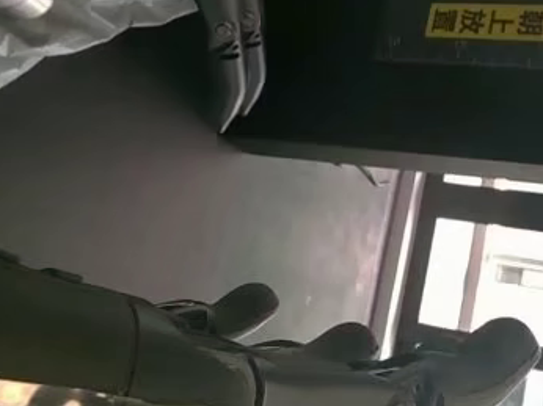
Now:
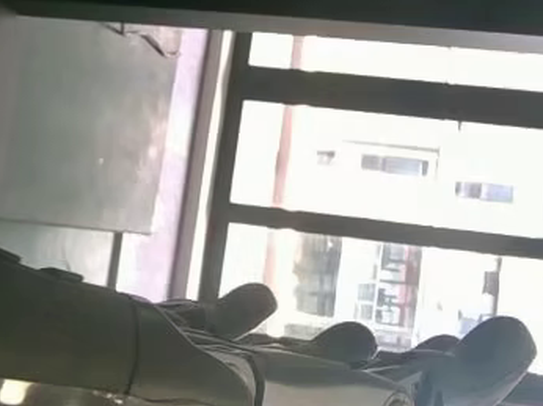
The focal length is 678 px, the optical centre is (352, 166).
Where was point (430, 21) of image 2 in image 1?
out of view
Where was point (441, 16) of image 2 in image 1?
out of view
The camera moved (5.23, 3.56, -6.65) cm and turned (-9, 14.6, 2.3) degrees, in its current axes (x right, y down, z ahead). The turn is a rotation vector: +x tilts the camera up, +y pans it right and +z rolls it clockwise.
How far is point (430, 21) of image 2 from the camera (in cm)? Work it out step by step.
Match in image 1: out of view, so can't triangulate
Depth ≈ 41.6 cm
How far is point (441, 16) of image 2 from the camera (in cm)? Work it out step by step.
Match in image 1: out of view, so can't triangulate
Depth ≈ 41.5 cm
